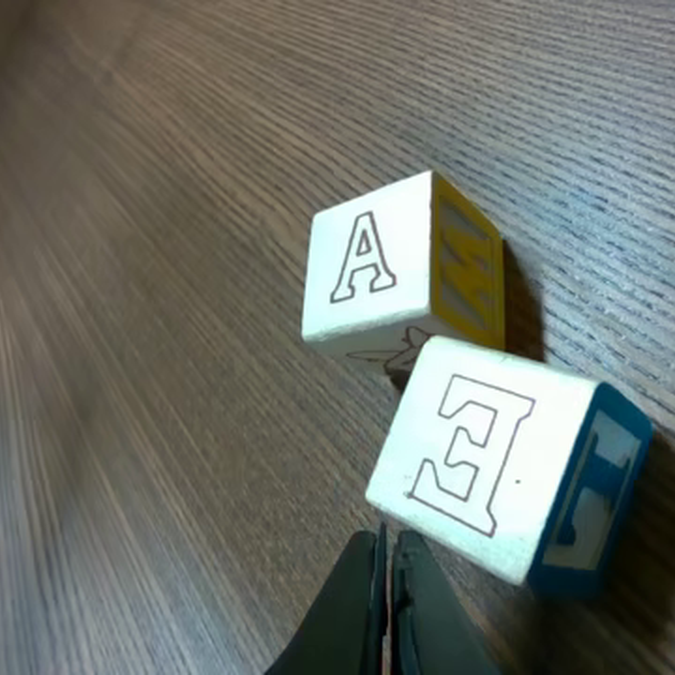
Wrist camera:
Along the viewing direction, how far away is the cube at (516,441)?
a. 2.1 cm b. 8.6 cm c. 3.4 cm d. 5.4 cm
b.
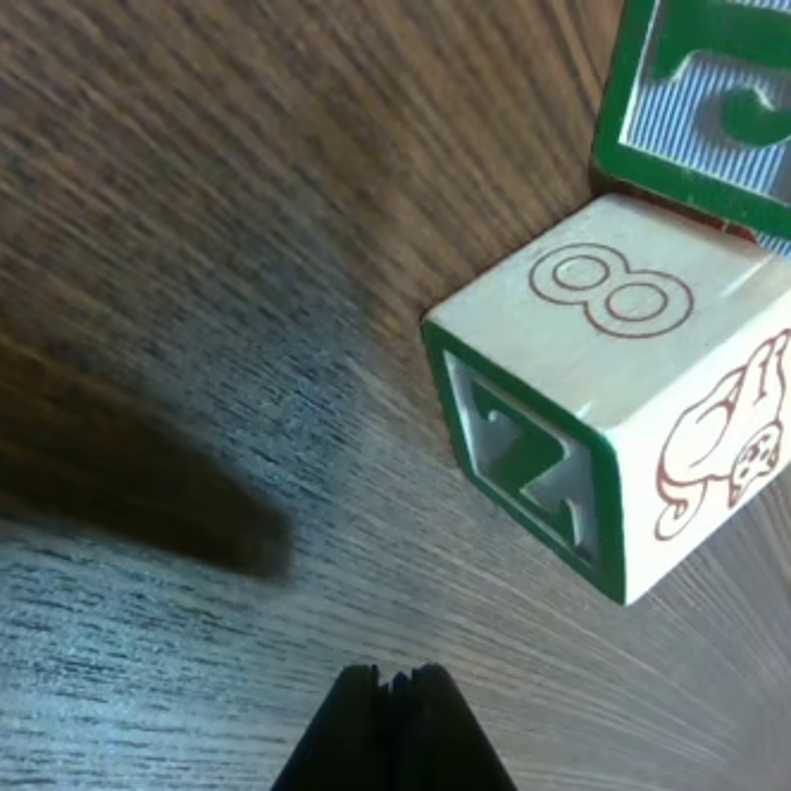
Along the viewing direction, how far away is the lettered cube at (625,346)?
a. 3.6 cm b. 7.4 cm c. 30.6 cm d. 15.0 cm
b.
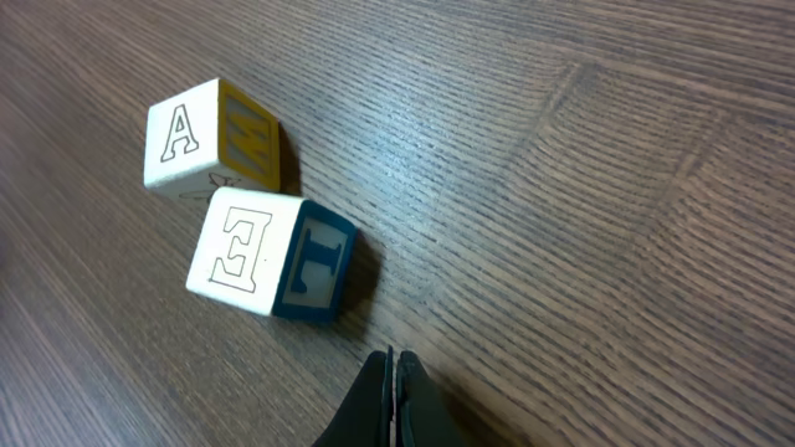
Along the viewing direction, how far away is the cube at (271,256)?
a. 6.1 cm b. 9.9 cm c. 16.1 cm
b.
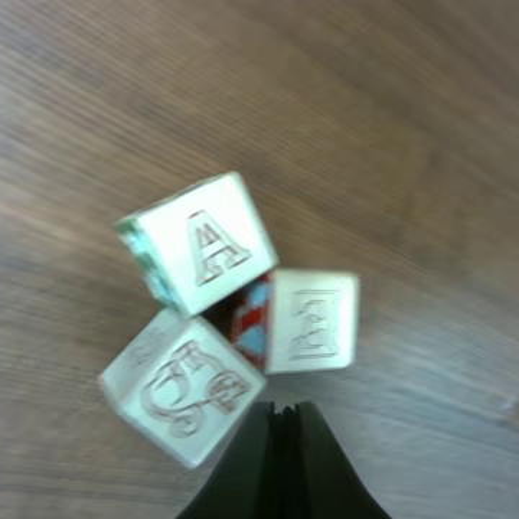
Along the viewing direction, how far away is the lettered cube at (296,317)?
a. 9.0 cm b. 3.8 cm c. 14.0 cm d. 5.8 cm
c.
